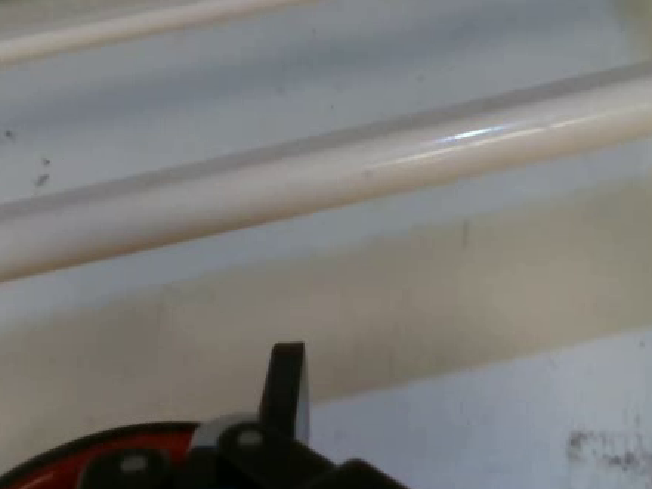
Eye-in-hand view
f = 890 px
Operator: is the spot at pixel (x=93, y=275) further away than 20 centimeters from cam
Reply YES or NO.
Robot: YES
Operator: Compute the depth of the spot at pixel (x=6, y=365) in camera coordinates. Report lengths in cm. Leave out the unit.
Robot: 32.9
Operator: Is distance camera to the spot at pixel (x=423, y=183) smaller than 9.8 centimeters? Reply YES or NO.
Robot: NO
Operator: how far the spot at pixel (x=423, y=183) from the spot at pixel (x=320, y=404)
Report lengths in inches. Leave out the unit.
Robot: 4.7
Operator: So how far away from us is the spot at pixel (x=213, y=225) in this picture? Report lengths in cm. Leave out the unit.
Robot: 21.1
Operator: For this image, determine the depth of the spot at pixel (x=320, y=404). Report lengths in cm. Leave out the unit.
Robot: 31.0
